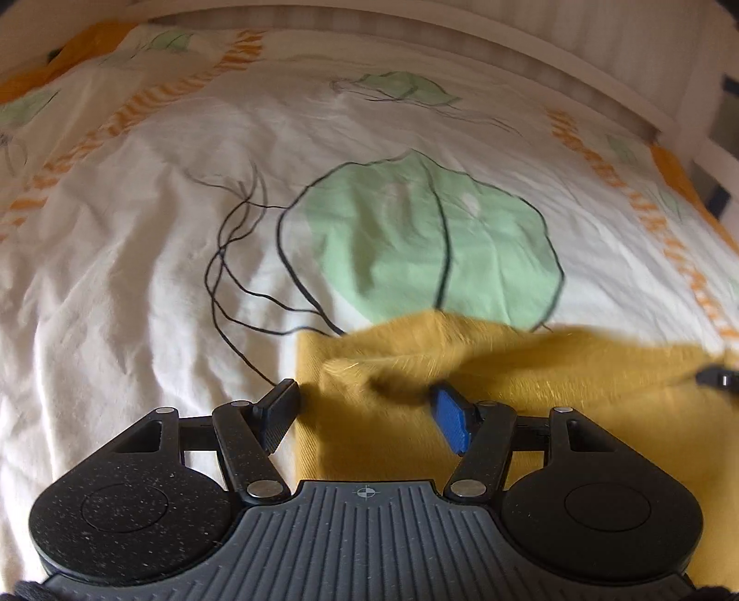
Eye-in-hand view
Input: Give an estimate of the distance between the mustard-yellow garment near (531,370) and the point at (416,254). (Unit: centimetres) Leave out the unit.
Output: 12.1
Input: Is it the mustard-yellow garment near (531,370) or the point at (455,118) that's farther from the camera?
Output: point at (455,118)
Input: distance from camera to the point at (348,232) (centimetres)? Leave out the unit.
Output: 24.6
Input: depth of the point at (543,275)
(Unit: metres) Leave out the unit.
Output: 0.238
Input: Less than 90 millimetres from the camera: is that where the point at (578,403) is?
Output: no
